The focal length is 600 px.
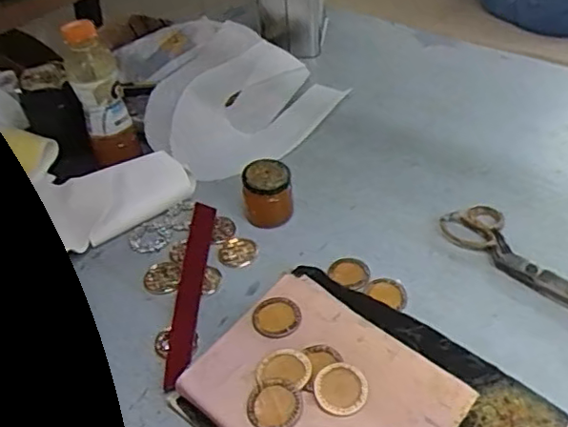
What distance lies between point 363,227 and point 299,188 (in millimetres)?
107

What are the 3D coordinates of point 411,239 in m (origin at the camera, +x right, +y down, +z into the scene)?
(0.150, 0.031, 0.703)

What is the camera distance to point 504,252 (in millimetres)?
663

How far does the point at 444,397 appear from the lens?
0.512 meters

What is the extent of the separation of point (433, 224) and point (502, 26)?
1042mm

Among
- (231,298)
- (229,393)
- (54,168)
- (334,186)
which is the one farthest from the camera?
(54,168)

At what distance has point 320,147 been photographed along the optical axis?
84.7cm

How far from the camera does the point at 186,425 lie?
559mm

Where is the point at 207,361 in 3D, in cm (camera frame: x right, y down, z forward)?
(-7.2, 14.0, 56.3)

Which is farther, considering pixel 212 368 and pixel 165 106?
pixel 165 106

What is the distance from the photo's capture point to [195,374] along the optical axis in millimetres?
554

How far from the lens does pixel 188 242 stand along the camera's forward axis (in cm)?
73.7

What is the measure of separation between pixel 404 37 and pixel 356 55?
95mm

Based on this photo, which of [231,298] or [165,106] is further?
[165,106]

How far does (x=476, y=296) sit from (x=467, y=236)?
8.6cm

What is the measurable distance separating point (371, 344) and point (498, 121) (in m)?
0.457

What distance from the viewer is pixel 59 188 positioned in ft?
2.715

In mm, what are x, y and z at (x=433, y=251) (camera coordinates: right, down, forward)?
(173, 44, 690)

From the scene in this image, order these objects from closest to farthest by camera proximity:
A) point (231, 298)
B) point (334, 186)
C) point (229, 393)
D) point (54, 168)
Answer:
point (229, 393) → point (231, 298) → point (334, 186) → point (54, 168)

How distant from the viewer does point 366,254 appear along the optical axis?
0.696m

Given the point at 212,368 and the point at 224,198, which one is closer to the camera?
the point at 212,368

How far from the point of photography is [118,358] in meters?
0.611
